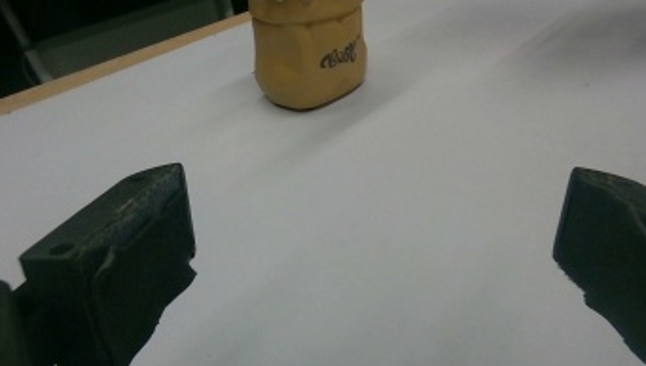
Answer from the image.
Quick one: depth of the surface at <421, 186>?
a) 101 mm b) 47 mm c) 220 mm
c) 220 mm

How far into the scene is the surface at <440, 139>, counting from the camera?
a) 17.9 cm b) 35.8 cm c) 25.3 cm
c) 25.3 cm

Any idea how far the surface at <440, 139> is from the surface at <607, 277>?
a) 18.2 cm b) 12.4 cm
a) 18.2 cm

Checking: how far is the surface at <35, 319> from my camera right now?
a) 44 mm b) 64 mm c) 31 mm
b) 64 mm

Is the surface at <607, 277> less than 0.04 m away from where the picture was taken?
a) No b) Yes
a) No

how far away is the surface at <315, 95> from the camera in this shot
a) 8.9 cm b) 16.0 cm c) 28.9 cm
c) 28.9 cm

